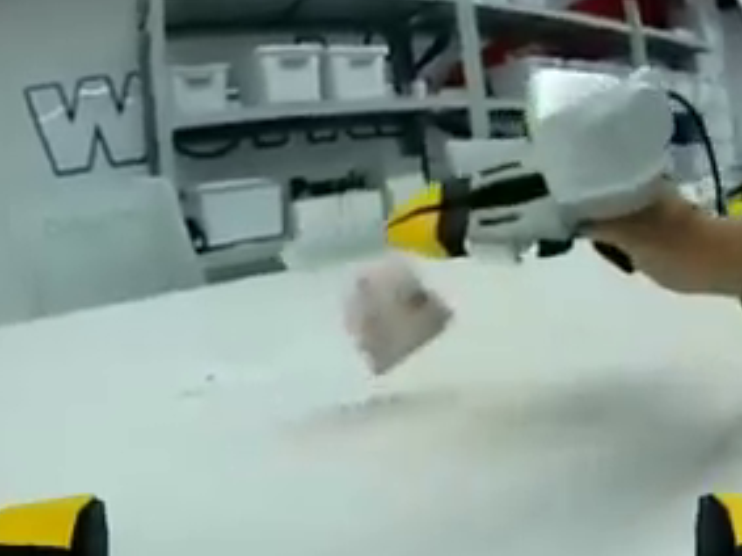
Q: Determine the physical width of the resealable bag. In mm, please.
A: 63
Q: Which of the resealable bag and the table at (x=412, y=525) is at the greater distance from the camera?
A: resealable bag
